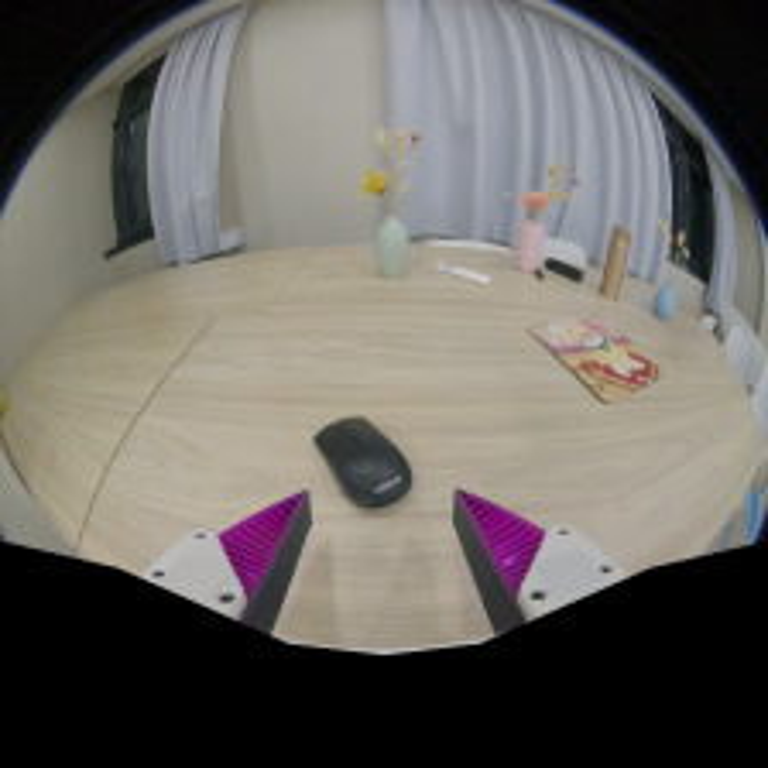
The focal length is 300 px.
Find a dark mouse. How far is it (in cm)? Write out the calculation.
Location: (365, 464)
Edge pixels: (338, 476), (392, 447)
Apparent span = √((392 − 338)² + (476 − 447)²) = 61 px
Real span ≈ 5.1 cm
Distance from the camera = focal length × real span ÷ apparent span = 300 × 5.1 ÷ 61 = 25.1 cm
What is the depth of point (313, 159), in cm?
98.3
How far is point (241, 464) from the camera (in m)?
0.268
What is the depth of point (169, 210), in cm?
85.7
